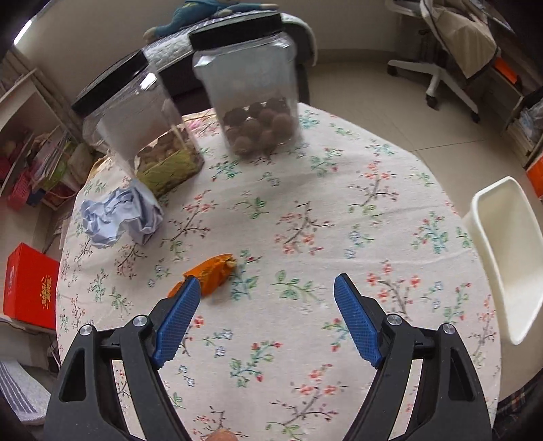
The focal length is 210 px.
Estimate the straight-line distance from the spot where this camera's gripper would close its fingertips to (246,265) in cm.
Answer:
5.8

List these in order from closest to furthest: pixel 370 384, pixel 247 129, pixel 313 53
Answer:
pixel 370 384
pixel 247 129
pixel 313 53

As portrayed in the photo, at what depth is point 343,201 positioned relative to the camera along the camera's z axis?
0.197m

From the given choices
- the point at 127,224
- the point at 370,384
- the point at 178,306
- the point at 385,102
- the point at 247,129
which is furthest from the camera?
the point at 385,102

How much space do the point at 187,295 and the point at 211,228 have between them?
0.118 meters

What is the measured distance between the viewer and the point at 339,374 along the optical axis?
0.427ft

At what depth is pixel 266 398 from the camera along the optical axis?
0.130 meters

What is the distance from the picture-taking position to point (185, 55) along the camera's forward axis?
1.015 ft

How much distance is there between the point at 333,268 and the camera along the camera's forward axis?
0.171 meters

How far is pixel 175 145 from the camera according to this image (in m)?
0.204

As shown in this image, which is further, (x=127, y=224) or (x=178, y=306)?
(x=127, y=224)

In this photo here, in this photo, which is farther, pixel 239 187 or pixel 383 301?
pixel 239 187

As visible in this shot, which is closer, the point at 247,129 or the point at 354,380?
the point at 354,380

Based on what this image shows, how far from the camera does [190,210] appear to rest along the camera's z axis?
220 millimetres

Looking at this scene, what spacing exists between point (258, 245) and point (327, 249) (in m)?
0.063

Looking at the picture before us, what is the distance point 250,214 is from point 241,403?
0.180 meters

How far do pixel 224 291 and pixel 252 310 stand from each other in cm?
3.1

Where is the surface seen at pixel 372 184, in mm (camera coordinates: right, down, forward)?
(111, -43, 200)

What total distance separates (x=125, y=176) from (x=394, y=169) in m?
0.375

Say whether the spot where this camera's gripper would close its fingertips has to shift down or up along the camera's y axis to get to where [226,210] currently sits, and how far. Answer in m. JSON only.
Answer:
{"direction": "up", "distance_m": 0.050}

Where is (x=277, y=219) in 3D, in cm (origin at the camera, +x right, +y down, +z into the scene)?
(0.9, -0.5, 20.0)

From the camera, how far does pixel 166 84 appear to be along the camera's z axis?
0.364m

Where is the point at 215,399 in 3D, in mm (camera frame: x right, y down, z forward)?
(-46, 155, 134)

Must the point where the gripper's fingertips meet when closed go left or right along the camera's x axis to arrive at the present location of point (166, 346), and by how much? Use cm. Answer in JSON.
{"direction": "left", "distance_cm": 4.0}

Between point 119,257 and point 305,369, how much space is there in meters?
0.238

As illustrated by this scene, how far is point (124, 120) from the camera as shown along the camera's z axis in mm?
143

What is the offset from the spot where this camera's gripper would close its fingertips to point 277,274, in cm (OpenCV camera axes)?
(0.9, 0.8, 4.6)
